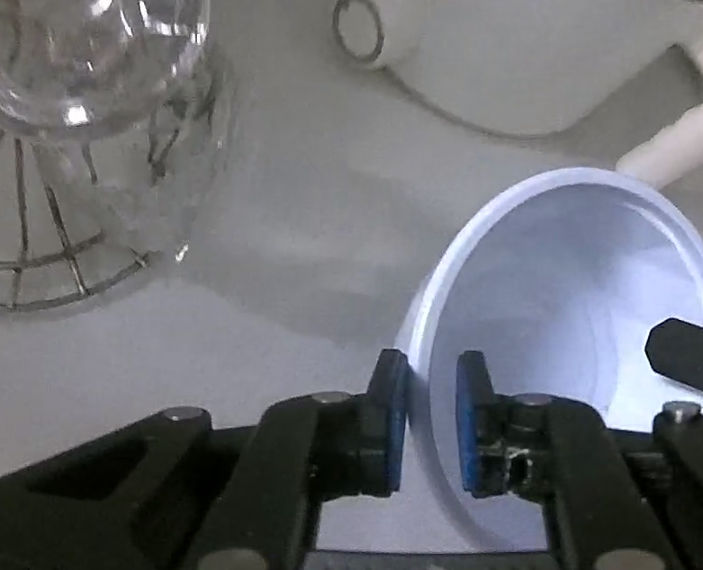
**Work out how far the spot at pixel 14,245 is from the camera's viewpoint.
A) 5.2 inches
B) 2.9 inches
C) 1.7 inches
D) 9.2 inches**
D

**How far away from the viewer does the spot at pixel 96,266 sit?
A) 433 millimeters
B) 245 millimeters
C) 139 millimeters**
B

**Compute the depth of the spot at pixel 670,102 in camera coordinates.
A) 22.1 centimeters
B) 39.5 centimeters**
B

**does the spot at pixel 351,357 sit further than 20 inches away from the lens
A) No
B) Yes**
A

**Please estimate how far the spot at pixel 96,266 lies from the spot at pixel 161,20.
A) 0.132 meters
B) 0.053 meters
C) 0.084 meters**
A

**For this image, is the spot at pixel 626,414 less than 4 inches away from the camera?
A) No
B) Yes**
A

